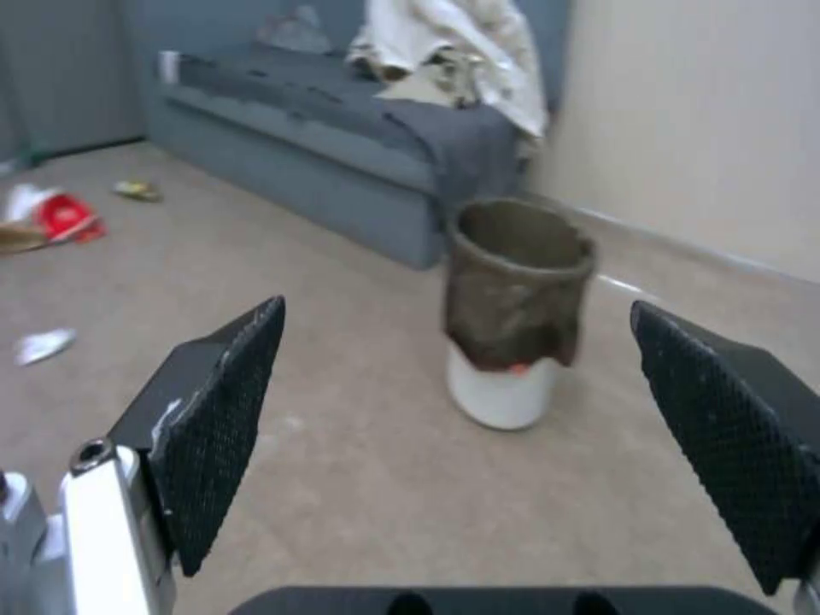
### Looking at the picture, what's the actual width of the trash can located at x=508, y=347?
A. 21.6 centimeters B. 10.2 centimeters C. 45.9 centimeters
A

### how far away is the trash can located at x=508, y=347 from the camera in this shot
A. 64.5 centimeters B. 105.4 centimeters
A

